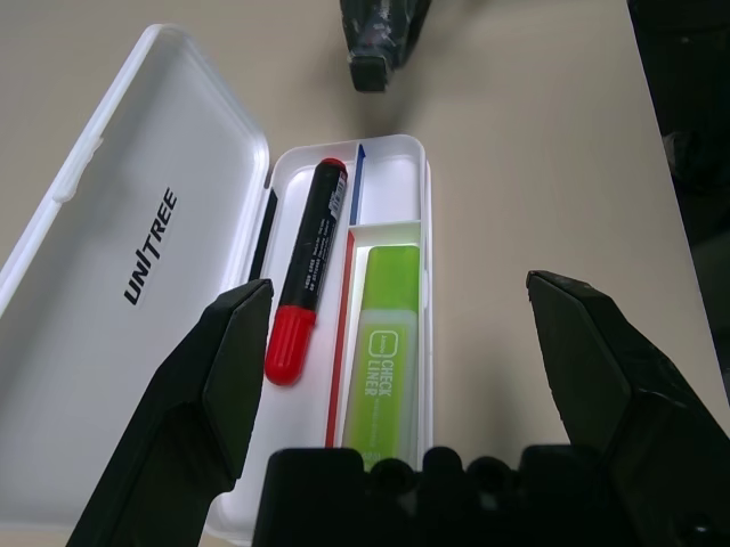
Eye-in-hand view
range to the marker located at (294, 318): 19.4 cm
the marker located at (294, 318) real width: 1.6 cm
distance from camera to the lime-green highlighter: 17.2 cm
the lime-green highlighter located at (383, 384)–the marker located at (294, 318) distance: 5.0 cm
